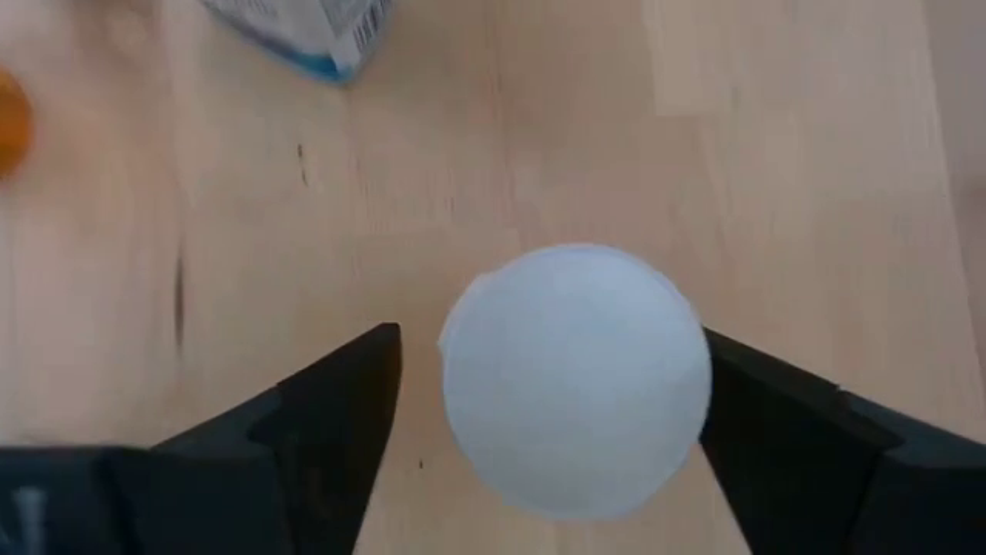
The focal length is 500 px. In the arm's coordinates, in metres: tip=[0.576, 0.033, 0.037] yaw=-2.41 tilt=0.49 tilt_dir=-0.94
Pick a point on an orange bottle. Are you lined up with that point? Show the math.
Orange bottle: pixel (16, 107)
Going straight down, the gripper lands at: (544, 364)
Error right in the image ≈ -0.137 m
Error up in the image ≈ 0.065 m
Image right, in the arm's axes = (cos(yaw), sin(yaw)) = (cos(-2.41), sin(-2.41)) = (-0.744, -0.668)
Image up, in the arm's axes = (-sin(yaw), cos(yaw)) = (0.668, -0.744)
Move = error right × image right + error up × image up = -0.137 × (-0.744, -0.668) + 0.065 × (0.668, -0.744) = (0.145, 0.043) m
New position = tip + move = (0.576, 0.033) + (0.145, 0.043) = (0.721, 0.076) m
Distance to move = √(0.145² + 0.043²) = 0.151 m
Lined up (within 0.02 m)? 0.151 ≥ 0.02, so no
